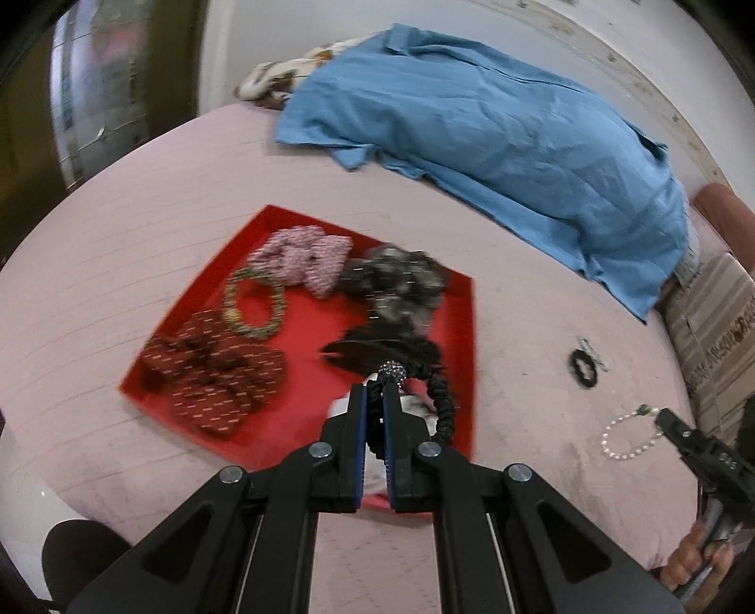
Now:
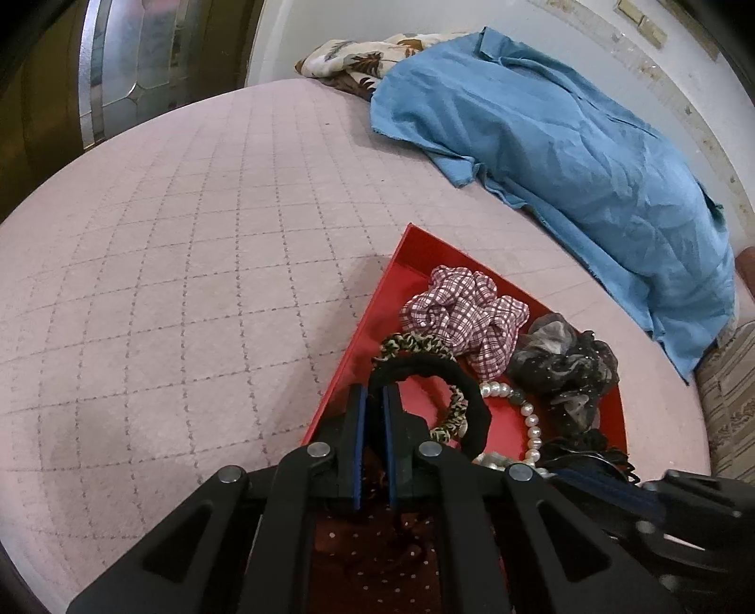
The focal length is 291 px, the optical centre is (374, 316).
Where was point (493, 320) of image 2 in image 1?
[313, 253]
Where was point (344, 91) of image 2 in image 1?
[271, 108]
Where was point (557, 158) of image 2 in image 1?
[446, 126]
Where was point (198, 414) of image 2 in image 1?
[139, 321]
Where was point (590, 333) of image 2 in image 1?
[421, 253]
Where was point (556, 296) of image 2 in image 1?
[432, 241]
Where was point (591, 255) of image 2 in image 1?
[499, 207]
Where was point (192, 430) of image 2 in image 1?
[136, 329]
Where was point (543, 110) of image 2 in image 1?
[438, 88]
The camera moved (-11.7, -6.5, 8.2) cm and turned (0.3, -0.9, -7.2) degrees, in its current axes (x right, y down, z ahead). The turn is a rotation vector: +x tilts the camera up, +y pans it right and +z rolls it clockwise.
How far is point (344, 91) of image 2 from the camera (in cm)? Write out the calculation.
Same point in image 1: (271, 108)
Lens distortion: too large to triangulate
Depth by eye ≈ 46.2 cm
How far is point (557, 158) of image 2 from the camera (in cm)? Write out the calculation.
Same point in image 1: (446, 126)
Lens distortion: too large to triangulate
Depth by eye ≈ 34.9 cm
